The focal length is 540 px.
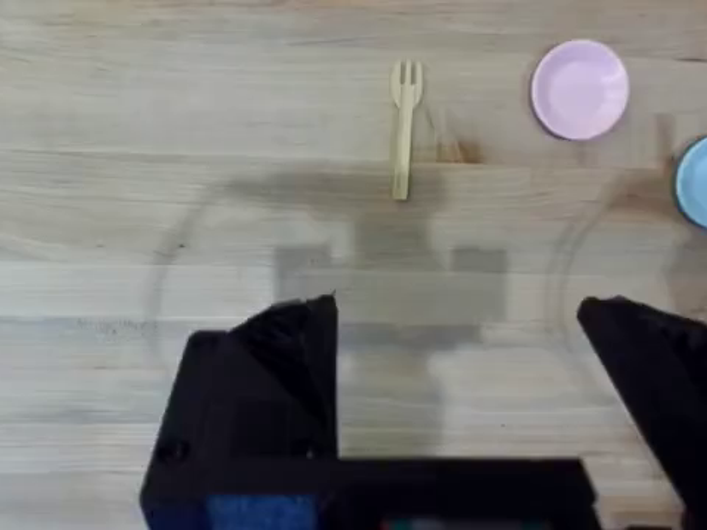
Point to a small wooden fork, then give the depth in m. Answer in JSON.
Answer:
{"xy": [404, 125], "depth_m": 0.447}

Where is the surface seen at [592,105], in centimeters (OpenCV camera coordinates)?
(19.7, -13.2, 45.0)

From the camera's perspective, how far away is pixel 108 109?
434 millimetres

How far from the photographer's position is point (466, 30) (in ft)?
1.46

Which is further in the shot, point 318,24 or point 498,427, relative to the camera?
point 498,427

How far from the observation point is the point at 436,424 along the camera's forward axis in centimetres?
47.0

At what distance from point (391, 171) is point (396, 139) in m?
0.03

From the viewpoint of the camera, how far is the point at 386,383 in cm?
46.5

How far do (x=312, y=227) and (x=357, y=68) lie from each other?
0.14 meters

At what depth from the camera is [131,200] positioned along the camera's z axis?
0.44 metres

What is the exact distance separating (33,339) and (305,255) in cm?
24.1

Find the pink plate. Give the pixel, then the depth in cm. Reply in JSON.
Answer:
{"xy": [582, 90], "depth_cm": 44.9}

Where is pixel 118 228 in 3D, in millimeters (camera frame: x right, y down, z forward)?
(-196, -30, 442)

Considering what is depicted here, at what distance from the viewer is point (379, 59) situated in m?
0.44

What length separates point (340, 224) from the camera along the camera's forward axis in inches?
17.77

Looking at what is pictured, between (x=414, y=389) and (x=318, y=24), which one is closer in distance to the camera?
(x=318, y=24)

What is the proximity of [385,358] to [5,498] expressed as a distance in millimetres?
352

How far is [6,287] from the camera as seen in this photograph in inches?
17.33
